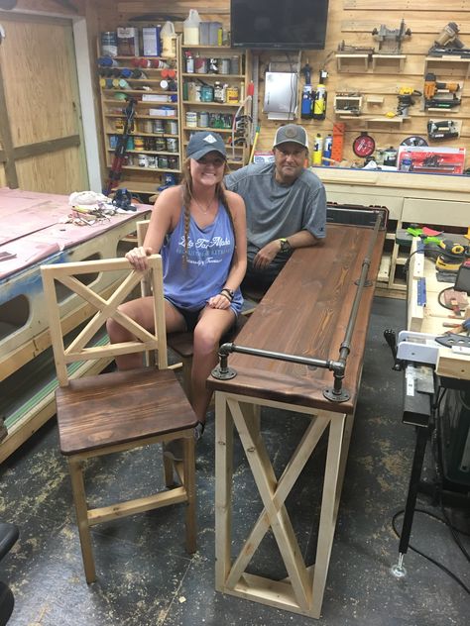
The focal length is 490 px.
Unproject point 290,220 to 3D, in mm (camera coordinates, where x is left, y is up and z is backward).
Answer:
(-279, 469, -2482)

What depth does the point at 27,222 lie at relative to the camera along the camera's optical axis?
2576 mm

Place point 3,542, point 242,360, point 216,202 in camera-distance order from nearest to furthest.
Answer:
point 3,542 → point 242,360 → point 216,202

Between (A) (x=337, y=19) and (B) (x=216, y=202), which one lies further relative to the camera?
(A) (x=337, y=19)

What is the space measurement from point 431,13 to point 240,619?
422 cm

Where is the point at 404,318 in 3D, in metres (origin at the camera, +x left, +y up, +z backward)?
(-1.24, -0.04, -3.58)

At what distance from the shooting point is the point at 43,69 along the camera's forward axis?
420cm

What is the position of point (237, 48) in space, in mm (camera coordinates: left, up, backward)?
(-20, 2181, -4031)

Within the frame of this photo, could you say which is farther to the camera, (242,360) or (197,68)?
(197,68)

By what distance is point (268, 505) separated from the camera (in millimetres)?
1472

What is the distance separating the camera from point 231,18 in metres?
3.97

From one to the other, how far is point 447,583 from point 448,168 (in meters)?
3.12

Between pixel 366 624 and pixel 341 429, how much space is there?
0.74m

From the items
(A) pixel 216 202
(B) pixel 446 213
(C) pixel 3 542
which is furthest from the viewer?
(B) pixel 446 213

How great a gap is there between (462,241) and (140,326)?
1.60 metres

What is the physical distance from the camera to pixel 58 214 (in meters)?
2.74

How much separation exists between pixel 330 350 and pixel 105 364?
1.68 meters

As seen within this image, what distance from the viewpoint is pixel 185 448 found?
64.4 inches

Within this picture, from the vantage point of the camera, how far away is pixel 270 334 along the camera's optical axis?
155 cm

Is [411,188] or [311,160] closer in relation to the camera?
[411,188]

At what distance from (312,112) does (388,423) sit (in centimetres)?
284

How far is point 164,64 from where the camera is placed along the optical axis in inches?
172

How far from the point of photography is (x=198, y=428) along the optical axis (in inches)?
82.7
